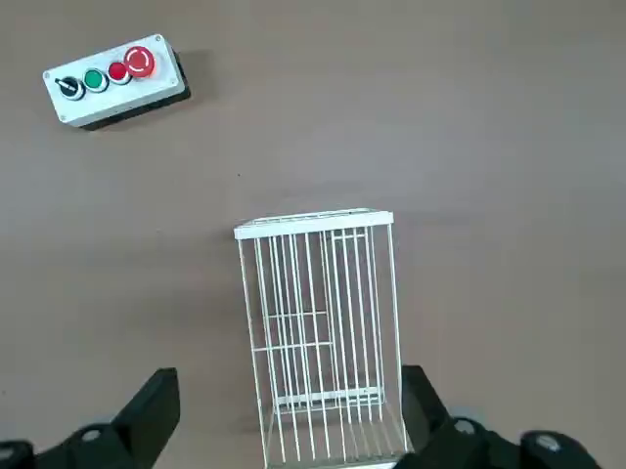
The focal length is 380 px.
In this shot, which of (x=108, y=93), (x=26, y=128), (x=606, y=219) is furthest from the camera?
(x=606, y=219)

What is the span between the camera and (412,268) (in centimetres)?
60.5

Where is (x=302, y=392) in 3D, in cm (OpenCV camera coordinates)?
(-1.9, 25.7, 62.0)

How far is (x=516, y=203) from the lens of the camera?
599 mm

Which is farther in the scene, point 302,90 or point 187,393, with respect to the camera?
point 187,393

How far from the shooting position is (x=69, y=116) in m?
0.51

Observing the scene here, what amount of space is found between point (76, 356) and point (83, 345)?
0.02m

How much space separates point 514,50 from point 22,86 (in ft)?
2.45

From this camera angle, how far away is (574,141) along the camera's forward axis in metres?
0.59

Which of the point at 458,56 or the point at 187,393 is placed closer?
the point at 458,56

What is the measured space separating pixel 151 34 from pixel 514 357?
2.517 ft

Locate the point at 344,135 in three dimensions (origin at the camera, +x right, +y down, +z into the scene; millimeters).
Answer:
(47, -155, 582)

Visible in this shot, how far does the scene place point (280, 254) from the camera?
595 millimetres

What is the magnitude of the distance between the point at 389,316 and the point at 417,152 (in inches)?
10.35

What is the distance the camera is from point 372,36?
56.9cm

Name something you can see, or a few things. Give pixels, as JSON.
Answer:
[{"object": "rack", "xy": [318, 337]}]

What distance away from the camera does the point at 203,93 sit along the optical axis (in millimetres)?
571

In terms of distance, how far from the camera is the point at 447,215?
1.963ft
